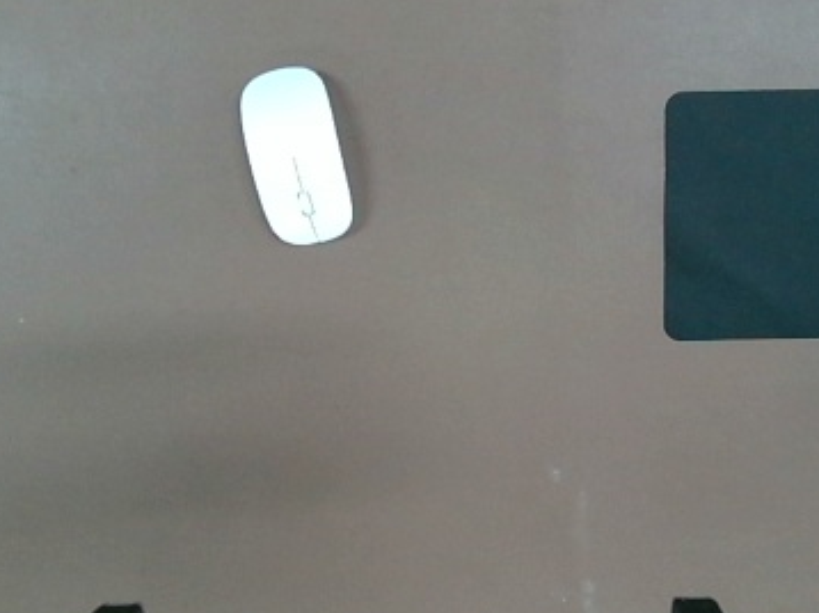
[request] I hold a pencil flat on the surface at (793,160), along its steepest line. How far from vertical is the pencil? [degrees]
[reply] 90
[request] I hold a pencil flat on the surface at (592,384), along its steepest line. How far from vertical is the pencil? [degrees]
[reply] 90
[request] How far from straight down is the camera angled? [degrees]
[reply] 12
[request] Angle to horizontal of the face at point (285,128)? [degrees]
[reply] 3
